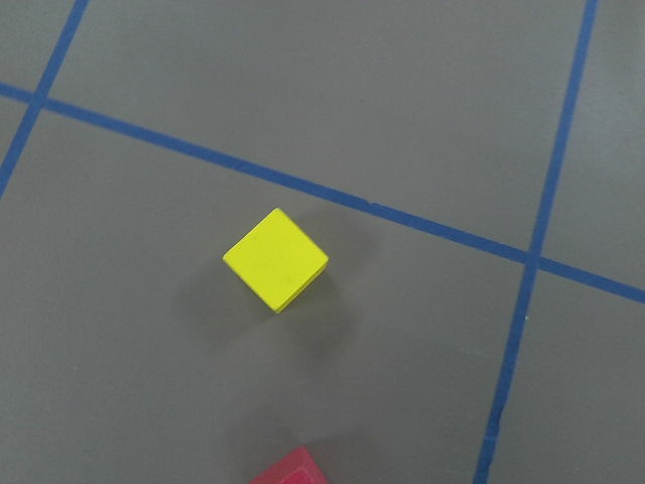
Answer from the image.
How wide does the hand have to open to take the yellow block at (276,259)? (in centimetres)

5.0 centimetres

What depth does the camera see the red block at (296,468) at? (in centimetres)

29.1 centimetres

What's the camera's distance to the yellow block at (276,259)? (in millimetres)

303 millimetres

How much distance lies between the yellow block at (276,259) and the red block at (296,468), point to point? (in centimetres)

13.1 centimetres

